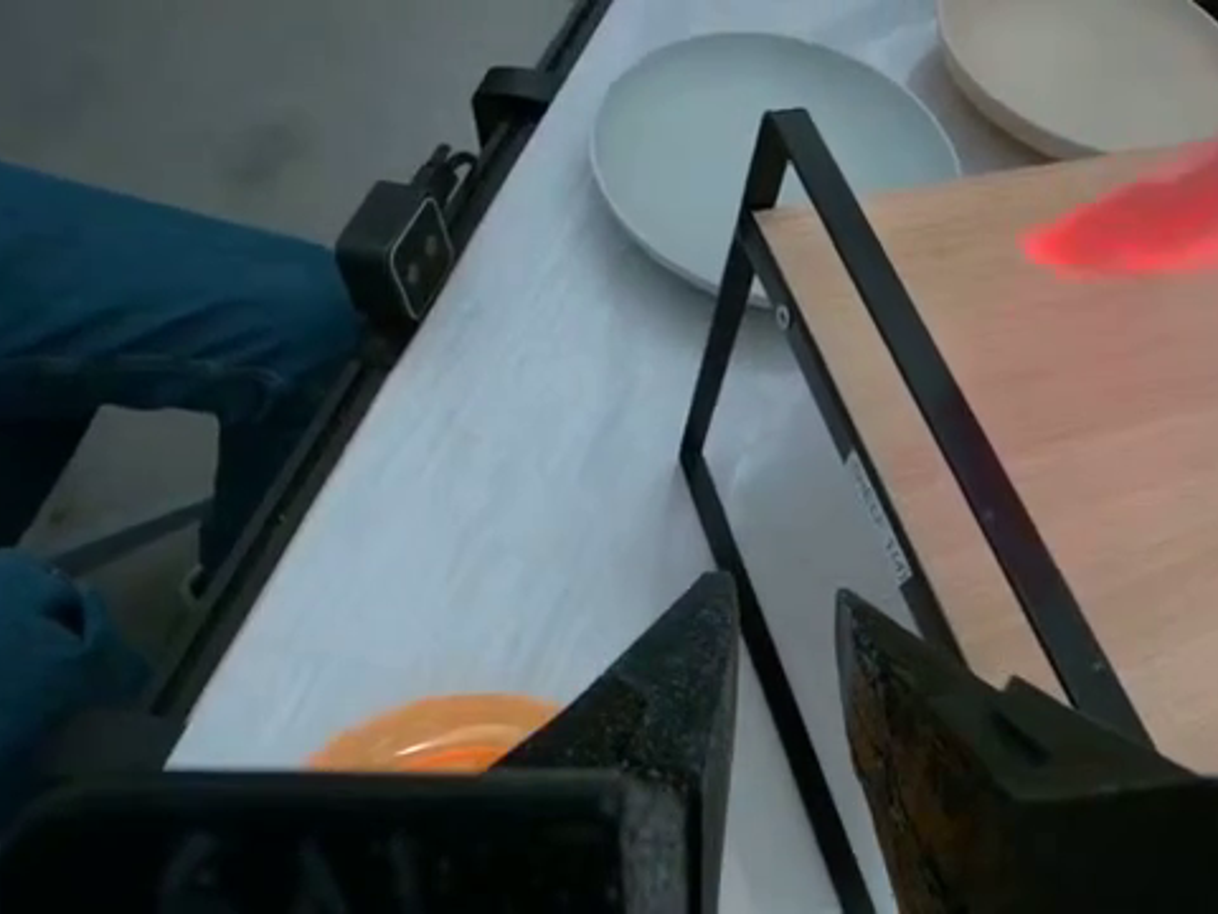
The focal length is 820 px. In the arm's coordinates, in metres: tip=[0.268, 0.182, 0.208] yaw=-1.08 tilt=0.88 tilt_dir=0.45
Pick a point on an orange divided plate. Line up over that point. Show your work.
Orange divided plate: at (450, 735)
Where the gripper would land: (691, 808)
Error right in the picture ~ -0.087 m
Error up in the picture ~ 0.022 m
Picture right, in the arm's axes = (cos(yaw), sin(yaw)) = (cos(-1.08), sin(-1.08)) = (0.471, -0.882)
Picture up, in the arm's axes = (-sin(yaw), cos(yaw)) = (0.882, 0.471)
Move = error right * picture right + error up * picture up = -0.087 * (0.471, -0.882) + 0.022 * (0.882, 0.471) = (-0.022, 0.087) m
Goal = tip + move = (0.268, 0.182) + (-0.022, 0.087) = (0.246, 0.269) m
Length of the move = sqrt((-0.022)**2 + 0.087**2) = 0.090 m
Lined up before moving (within 0.02 m)? 0.090 >= 0.02, so no
